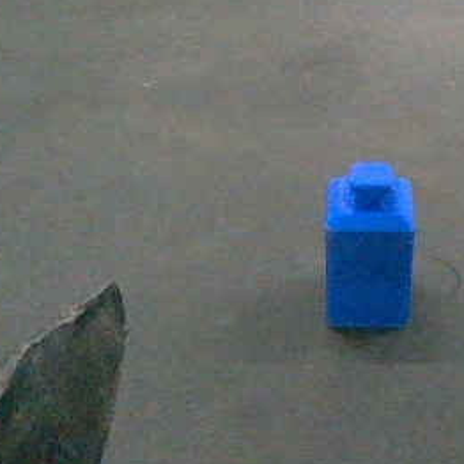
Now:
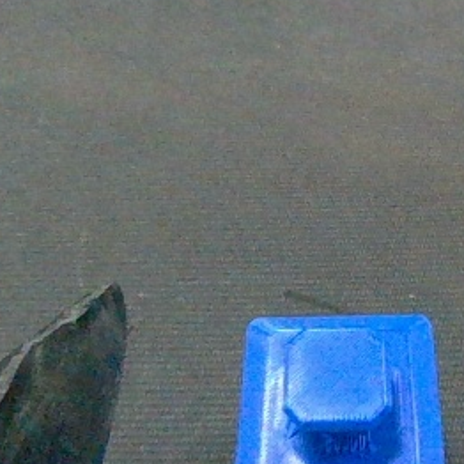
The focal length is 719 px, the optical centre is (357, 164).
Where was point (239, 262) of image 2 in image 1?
[308, 214]
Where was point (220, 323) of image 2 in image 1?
[299, 236]
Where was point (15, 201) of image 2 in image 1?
[180, 187]
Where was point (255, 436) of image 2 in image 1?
[335, 203]
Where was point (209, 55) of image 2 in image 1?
[285, 129]
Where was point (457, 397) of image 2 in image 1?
[426, 266]
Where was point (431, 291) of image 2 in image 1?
hidden
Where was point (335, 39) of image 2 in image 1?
[360, 124]
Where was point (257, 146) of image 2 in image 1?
[316, 168]
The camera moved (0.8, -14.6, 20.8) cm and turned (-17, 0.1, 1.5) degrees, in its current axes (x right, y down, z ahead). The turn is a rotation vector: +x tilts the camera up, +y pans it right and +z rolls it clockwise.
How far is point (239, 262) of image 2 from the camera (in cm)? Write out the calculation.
In image 1: (308, 214)
Lens distortion: small
Corrected for the turn = (308, 214) rotated by (17, -0.1, -1.5) degrees = (304, -1)
Disparity in y = -1 - 262 = -263 px
Pixels from centre = -1 - 164 = -165 px
Depth = (focal length * move down - pixels from centre * move ahead) / disparity = (719 * (-14.6) - (-165) * 20.8) / (-263) = (-10497.4 - (-3432)) / (-263) = -7065.4 / (-263) = 26.9 cm
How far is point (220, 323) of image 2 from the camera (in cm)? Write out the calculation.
In image 1: (299, 236)
Lens distortion: small
Corrected for the turn = (299, 236) rotated by (17, -0.1, -1.5) degrees = (296, 22)
Disparity in y = 22 - 323 = -301 px
Pixels from centre = 22 - 164 = -142 px
Depth = (focal length * move down - pixels from centre * move ahead) / disparity = (719 * (-14.6) - (-142) * 20.8) / (-301) = (-10497.4 - (-2953.6)) / (-301) = -7543.8 / (-301) = 25.1 cm
